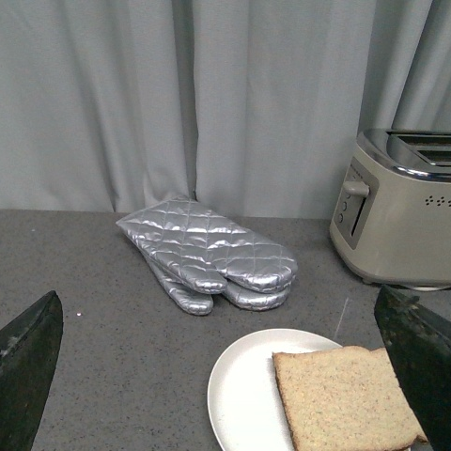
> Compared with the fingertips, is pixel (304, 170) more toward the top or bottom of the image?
top
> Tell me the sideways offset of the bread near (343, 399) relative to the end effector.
15.1 cm to the right
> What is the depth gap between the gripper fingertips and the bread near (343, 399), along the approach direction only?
15.3 cm
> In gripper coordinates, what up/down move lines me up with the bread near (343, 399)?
25.8 cm down
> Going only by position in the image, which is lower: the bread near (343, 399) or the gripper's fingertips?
the bread near (343, 399)
